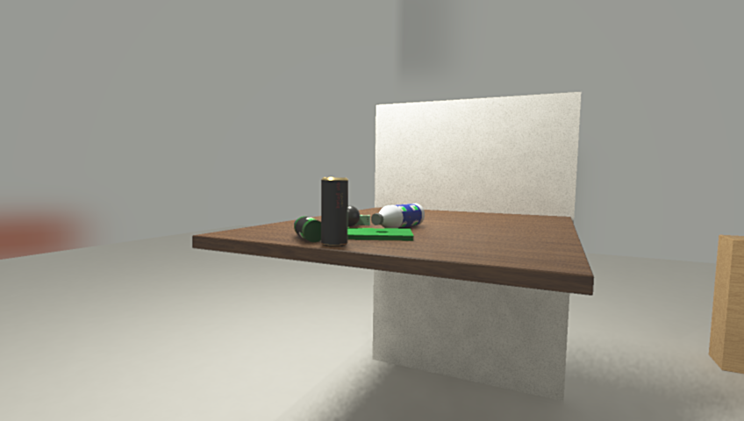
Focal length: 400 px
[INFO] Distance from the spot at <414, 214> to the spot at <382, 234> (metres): 0.24 m
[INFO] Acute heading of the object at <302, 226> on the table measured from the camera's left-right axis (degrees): 65 degrees
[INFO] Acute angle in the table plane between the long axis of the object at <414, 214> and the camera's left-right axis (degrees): 53 degrees
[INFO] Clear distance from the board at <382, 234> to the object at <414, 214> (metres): 0.02 m
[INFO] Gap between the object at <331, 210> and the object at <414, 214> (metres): 0.19 m
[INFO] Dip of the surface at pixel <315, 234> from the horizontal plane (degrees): 90 degrees
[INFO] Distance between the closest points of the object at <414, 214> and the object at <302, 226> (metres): 0.16 m
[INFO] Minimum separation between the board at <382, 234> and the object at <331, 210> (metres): 0.04 m
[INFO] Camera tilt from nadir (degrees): 85 degrees
